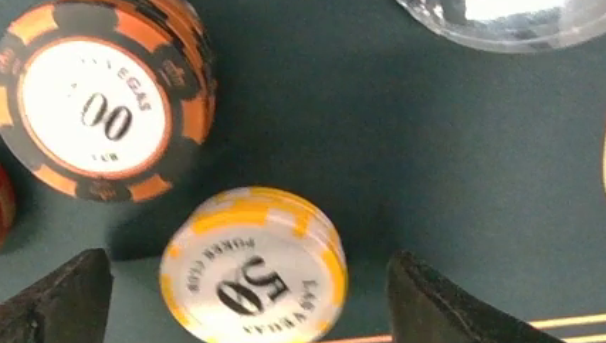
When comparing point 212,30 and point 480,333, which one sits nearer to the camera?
point 480,333

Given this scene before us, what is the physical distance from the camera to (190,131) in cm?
11.2

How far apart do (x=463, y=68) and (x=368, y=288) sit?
6.1cm

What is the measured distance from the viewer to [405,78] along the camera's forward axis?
0.128m

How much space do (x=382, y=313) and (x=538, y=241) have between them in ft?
0.141

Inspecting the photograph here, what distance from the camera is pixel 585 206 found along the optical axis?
0.473 ft

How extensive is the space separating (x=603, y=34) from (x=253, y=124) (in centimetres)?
7.3

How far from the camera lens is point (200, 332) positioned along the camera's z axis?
139mm

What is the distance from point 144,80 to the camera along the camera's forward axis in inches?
4.21

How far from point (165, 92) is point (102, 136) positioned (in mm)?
16

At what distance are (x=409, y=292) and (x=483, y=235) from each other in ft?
0.105

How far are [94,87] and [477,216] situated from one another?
90 millimetres

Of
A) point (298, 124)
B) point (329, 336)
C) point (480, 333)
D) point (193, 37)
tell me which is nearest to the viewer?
point (480, 333)

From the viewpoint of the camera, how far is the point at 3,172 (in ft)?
0.459

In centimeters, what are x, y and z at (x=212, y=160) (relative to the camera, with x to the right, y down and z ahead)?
(-2.1, -0.2, 13.9)

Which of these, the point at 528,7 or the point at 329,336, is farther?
the point at 329,336

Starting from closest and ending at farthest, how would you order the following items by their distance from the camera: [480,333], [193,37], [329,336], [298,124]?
[480,333] → [193,37] → [298,124] → [329,336]

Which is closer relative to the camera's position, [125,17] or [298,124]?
[125,17]

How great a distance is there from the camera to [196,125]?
0.367ft

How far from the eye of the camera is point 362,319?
0.163 m

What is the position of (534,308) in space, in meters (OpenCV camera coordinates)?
(0.059, 0.035, 0.160)

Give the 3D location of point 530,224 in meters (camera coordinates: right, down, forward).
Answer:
(0.053, 0.013, 0.147)

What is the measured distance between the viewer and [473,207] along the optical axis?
145 millimetres
